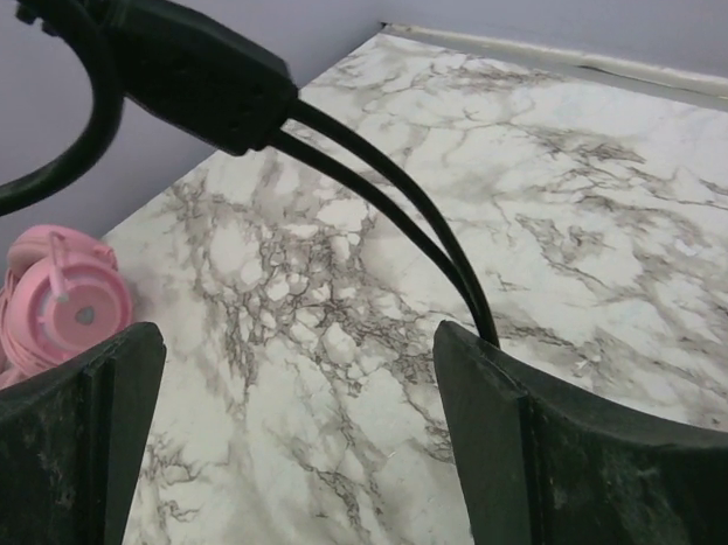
Q: Relative to the gripper, how far over to the left or right is the pink ear cup at pixel x=36, y=329? I need it in cm. Count right as positive.
A: -23.1
Q: How much more must the gripper move forward for its fingers to be level with the pink ear cup at pixel x=36, y=329? I need it in cm.
A: 15.5
